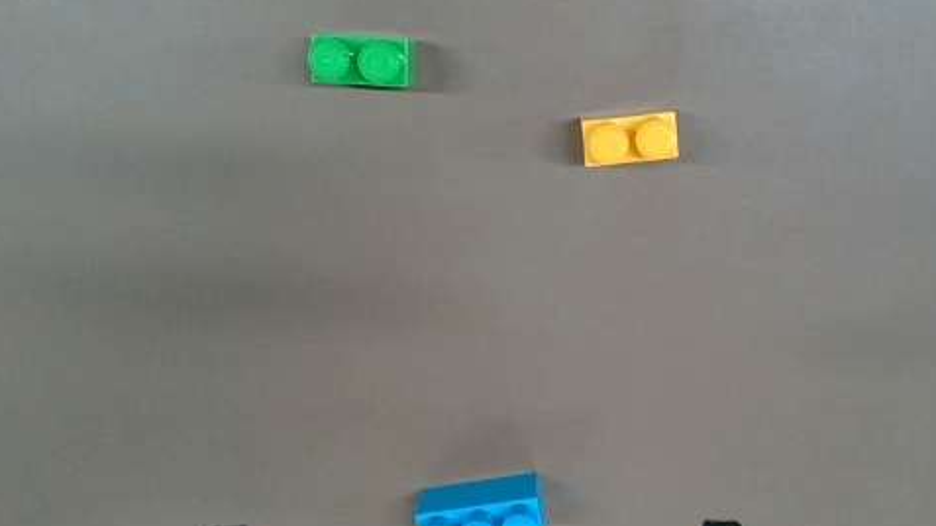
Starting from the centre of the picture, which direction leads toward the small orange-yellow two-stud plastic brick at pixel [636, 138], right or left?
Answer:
right
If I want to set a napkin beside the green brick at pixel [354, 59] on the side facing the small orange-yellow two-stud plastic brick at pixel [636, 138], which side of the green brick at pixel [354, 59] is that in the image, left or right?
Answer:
right
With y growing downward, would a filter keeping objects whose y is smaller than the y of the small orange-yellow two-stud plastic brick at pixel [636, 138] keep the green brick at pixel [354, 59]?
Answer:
yes
